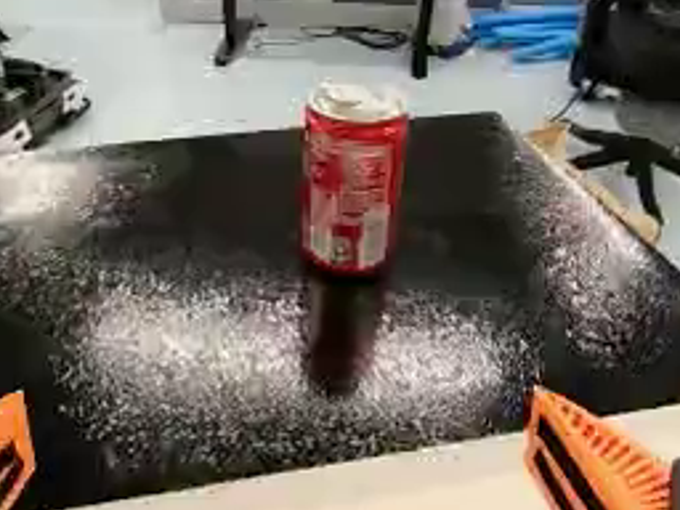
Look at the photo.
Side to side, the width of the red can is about 0.05 m.
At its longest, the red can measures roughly 0.11 m.
